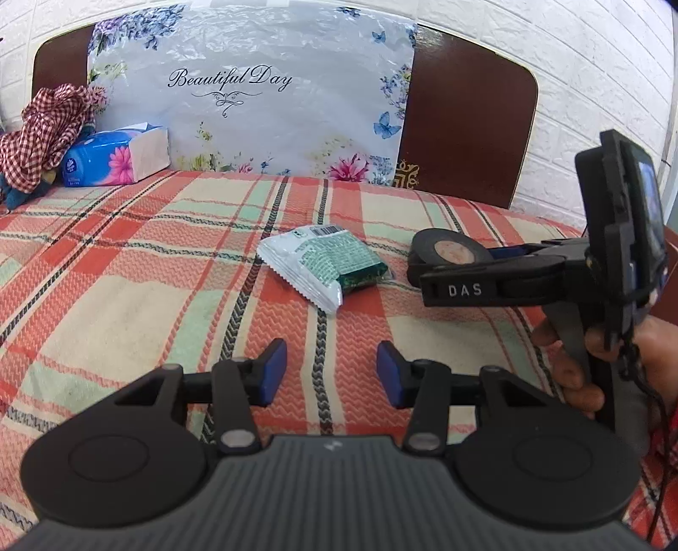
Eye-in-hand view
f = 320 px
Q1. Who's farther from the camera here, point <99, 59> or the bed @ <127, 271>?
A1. point <99, 59>

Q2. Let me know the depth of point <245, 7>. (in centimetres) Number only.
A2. 28.8

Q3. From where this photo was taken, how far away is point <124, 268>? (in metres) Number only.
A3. 0.188

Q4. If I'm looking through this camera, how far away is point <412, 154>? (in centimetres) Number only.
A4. 40.6

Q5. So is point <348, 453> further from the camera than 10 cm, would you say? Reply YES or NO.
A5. NO

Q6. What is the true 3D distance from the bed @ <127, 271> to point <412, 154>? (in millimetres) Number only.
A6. 374

